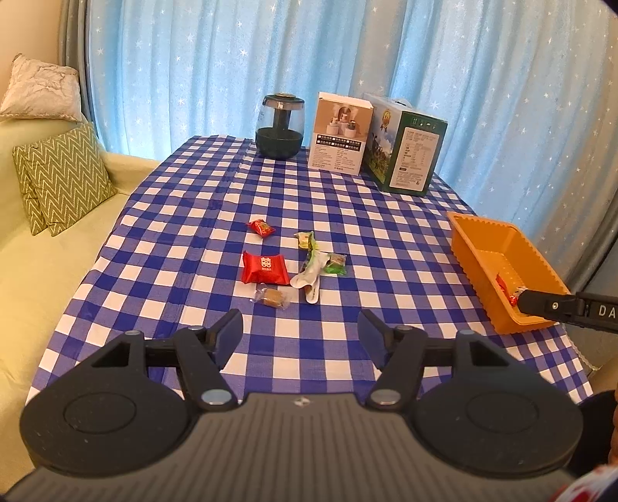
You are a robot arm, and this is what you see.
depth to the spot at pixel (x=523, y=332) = 35.4 cm
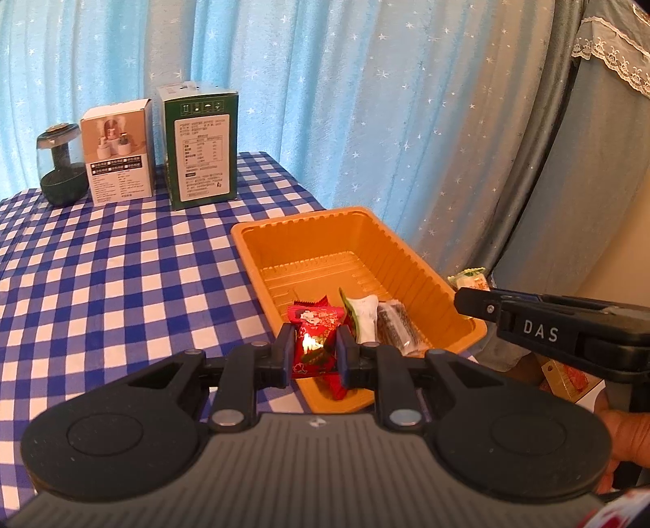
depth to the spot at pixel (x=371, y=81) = 74.3 cm
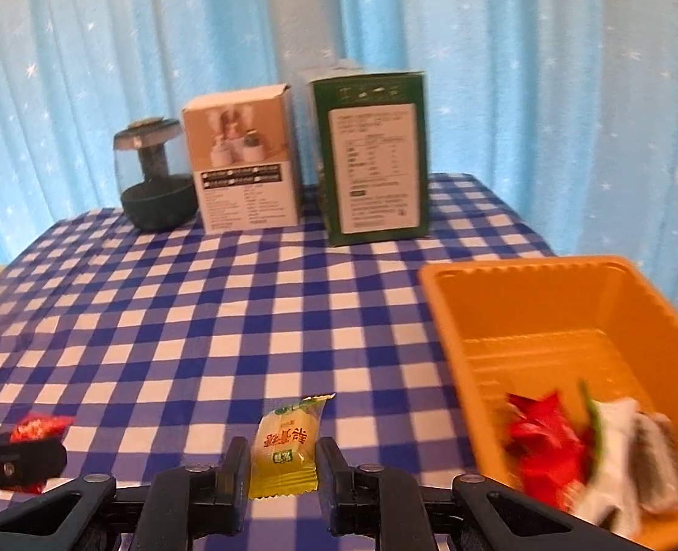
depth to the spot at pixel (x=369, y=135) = 50.1 cm
